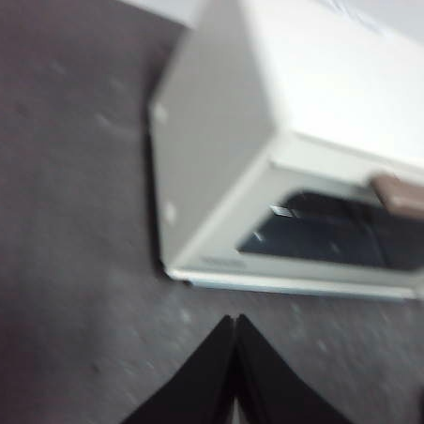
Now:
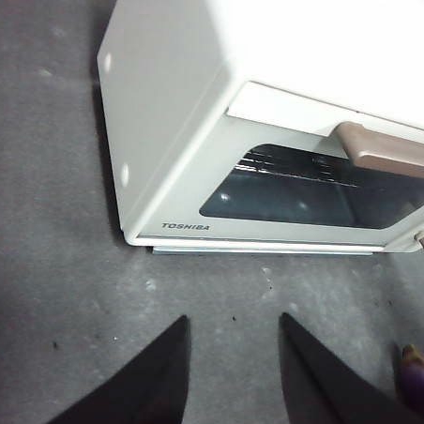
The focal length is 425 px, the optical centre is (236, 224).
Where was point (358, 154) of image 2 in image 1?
[392, 203]
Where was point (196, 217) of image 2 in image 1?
[233, 253]
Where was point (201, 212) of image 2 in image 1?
[237, 249]
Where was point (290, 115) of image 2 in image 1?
[326, 164]
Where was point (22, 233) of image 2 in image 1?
[72, 261]
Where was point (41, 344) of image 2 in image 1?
[84, 367]
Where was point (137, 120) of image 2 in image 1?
[183, 163]
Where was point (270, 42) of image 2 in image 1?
[310, 99]
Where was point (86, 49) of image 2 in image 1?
[139, 99]
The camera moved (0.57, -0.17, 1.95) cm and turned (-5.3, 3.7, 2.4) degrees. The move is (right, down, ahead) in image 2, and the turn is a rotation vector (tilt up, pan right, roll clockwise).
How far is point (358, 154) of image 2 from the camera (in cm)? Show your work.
In image 1: (392, 203)
Lens distortion: small
Without the rotation = (392, 203) rotated by (5.3, -3.7, -2.4) degrees = (361, 158)
Disparity in y = 158 − 154 = 4 px, too small to triangulate
Depth by eye ≈ 24.6 cm
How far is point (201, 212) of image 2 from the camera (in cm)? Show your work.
In image 1: (237, 249)
Lens distortion: small
Without the rotation = (237, 249) rotated by (5.3, -3.7, -2.4) degrees = (210, 210)
Disparity in x = 210 − 201 = 9 px, too small to triangulate
Depth by eye ≈ 31.7 cm
